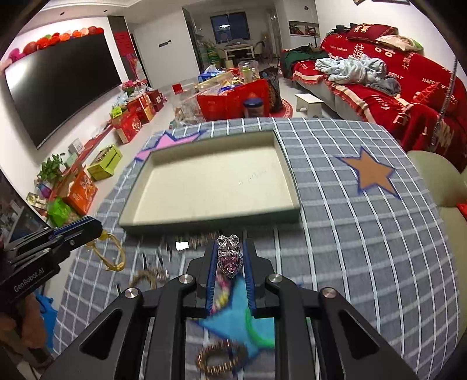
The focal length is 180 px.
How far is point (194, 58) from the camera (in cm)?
342.2
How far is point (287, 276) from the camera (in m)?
0.196
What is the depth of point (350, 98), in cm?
90.7
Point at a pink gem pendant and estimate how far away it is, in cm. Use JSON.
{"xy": [229, 257], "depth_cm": 12.1}
